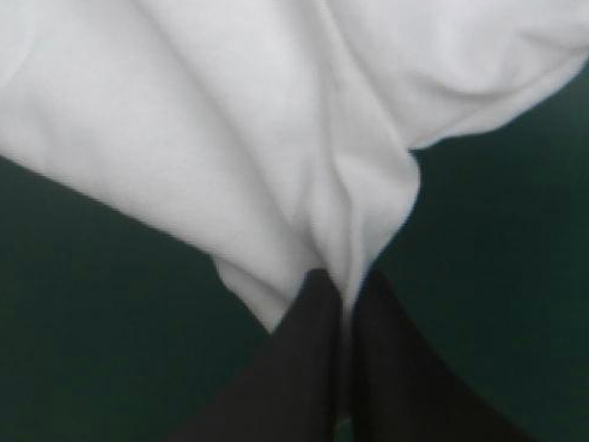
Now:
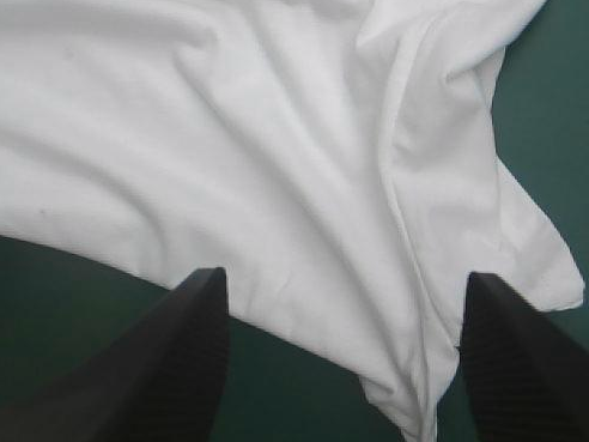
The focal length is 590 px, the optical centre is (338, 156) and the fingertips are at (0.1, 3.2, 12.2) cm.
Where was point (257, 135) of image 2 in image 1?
out of view
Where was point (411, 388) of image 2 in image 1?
[312, 257]
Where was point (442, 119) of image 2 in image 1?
out of view
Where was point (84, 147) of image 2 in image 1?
out of view
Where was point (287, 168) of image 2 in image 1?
out of view
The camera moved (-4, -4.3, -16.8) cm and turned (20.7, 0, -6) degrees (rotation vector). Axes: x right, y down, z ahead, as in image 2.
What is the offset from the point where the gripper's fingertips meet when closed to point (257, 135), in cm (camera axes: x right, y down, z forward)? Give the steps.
In image 1: out of view, so can't triangulate
Depth by eye: about 32.6 cm
Right of the camera = (x - centre x) * depth / focal length = (257 - 338) * 32.6 / 590 = -4.5 cm
Down from the camera = (y - centre y) * depth / focal length = (135 - 156) * 32.6 / 590 = -1.2 cm
Offset = (right, down, depth) - fingertips = (-4.5, -1.2, 32.6) - (0.1, 3.2, 12.2) = (-4.6, -4.4, 20.4) cm
Between the fingers? no
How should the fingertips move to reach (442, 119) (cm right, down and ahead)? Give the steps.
In image 1: out of view, so can't triangulate
Depth by eye: about 30.2 cm
Right of the camera = (x - centre x) * depth / focal length = (442 - 338) * 30.2 / 590 = 5.3 cm
Down from the camera = (y - centre y) * depth / focal length = (119 - 156) * 30.2 / 590 = -1.9 cm
Offset = (right, down, depth) - fingertips = (5.3, -1.9, 30.2) - (0.1, 3.2, 12.2) = (5.2, -5.1, 18.0) cm
Between the fingers? no
